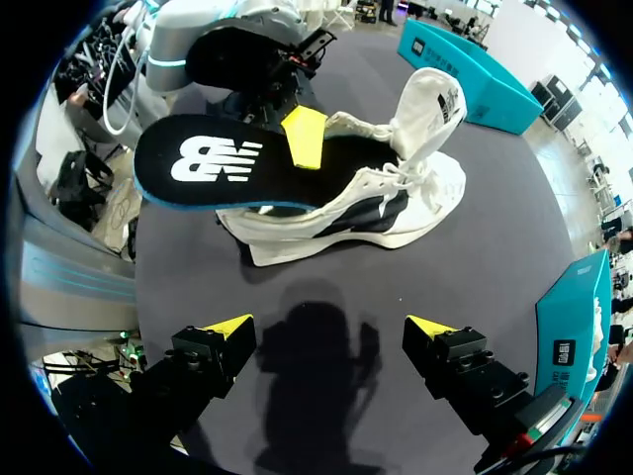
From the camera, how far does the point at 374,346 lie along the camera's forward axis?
20.9cm

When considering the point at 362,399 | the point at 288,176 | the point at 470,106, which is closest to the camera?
the point at 288,176

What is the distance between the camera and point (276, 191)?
0.379 ft

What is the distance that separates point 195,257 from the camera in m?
0.22

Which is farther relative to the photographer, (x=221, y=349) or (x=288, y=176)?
(x=288, y=176)

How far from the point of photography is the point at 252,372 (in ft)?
0.63

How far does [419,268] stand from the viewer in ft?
0.78

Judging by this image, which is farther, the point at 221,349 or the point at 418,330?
the point at 418,330

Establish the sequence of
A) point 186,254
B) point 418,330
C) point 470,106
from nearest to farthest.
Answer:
point 418,330
point 186,254
point 470,106

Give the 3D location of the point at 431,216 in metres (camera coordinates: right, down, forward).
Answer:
(0.115, -0.031, 0.215)

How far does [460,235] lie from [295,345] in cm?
25.8

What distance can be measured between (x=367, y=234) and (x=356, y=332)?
0.356 feet

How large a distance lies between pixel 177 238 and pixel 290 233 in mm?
187

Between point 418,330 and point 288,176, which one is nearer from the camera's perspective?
point 418,330

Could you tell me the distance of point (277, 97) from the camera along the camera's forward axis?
12.9 centimetres

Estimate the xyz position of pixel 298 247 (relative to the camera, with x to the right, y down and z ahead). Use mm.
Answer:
(-33, 5, 214)

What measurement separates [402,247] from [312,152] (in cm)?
16.8

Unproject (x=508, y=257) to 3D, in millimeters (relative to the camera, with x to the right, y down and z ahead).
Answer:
(295, 24, 250)

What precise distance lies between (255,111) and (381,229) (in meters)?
0.16

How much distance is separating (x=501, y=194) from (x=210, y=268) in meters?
0.49

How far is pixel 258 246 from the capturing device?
7.86 inches

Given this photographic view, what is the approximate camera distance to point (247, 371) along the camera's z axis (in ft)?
0.63

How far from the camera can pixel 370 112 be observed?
309 millimetres
